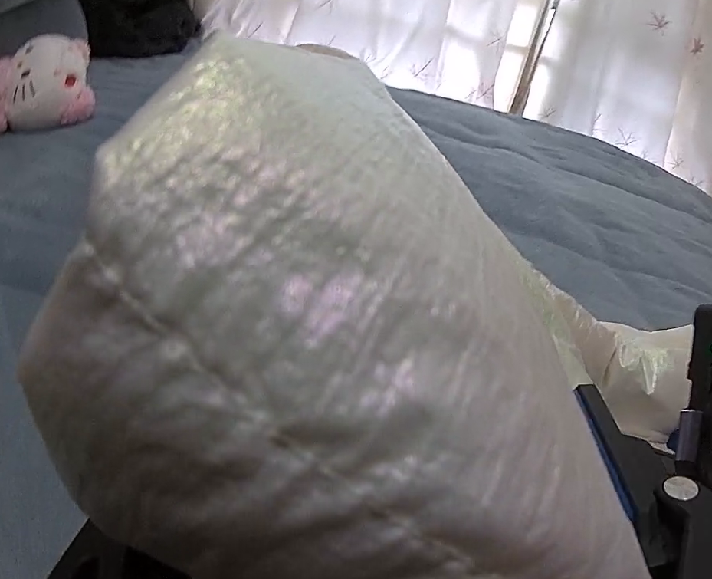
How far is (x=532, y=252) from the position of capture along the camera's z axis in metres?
0.498

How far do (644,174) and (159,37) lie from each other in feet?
4.128

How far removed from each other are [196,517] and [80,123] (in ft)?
2.349

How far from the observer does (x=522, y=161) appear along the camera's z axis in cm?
76.6

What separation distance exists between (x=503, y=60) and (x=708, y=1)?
63.6cm

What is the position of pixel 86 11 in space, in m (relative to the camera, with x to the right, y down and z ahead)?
(-0.717, -0.663, 0.907)

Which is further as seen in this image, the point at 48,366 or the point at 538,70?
the point at 538,70

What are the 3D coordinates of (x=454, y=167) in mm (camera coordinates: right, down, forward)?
(138, -175, 658)

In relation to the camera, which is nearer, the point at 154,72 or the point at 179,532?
the point at 179,532

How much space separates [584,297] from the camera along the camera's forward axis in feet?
1.440

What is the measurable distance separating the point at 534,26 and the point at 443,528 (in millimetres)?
1356

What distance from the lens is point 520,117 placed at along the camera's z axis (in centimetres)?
115.9

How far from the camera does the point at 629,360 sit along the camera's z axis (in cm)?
24.0

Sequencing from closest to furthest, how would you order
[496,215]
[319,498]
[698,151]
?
[319,498] < [496,215] < [698,151]

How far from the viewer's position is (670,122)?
1093 millimetres

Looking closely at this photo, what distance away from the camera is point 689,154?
3.644 feet

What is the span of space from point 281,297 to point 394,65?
1.335 metres

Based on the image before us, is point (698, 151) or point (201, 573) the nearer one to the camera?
point (201, 573)

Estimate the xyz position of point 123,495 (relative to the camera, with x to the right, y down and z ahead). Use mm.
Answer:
(-32, 27, 54)

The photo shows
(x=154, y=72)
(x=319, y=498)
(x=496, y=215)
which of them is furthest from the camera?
(x=154, y=72)

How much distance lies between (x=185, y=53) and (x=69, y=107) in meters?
0.633

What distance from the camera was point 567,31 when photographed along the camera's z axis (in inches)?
42.11

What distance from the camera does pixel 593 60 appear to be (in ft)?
3.547
